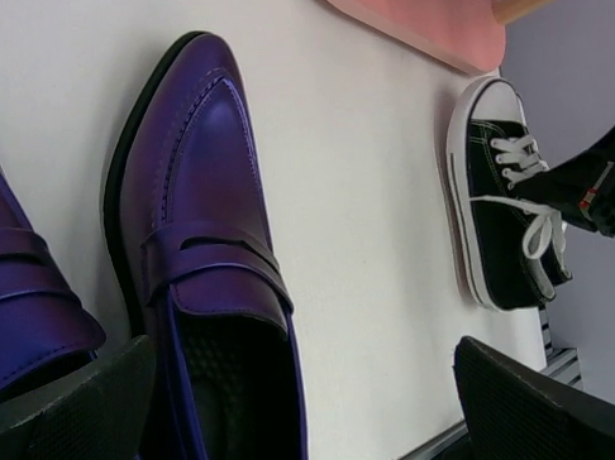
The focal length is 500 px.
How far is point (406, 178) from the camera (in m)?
0.504
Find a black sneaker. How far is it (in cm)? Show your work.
Position in the image: (511, 235)
Endpoints: (482, 79), (526, 306)
Size in the image = √((526 - 482)² + (306 - 79)²) = 231 px
Actual size ≈ 26.1 cm
Depth = focal length · actual size / size in the image = 500 · 26.1 / 231 = 56.5 cm
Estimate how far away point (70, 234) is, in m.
0.270
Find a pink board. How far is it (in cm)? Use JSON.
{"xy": [447, 23], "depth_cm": 54.1}
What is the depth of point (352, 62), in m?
0.462
